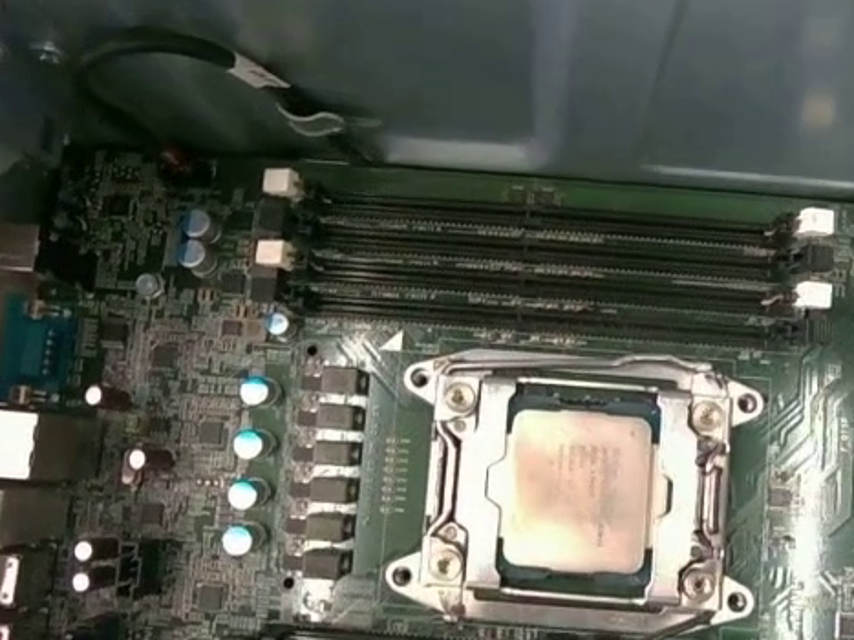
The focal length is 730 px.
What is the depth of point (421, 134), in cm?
20.6
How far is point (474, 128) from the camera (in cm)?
19.9
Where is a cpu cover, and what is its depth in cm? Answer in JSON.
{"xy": [461, 474], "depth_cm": 20.1}
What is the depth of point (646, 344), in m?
0.209
